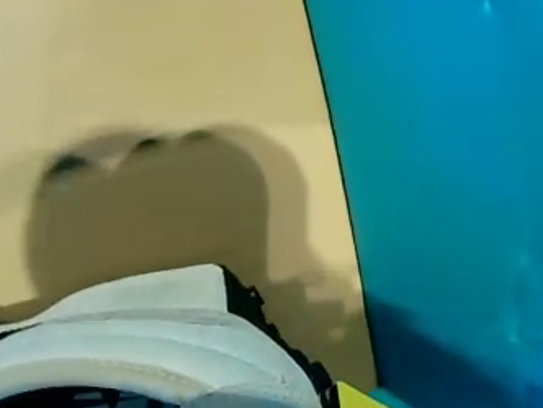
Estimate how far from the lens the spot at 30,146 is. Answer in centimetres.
Approx. 13.6 cm
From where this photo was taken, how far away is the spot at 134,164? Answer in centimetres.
Approx. 14.9 cm
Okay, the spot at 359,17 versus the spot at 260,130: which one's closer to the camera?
The spot at 359,17
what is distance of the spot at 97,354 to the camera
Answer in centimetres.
Approx. 6.9 cm
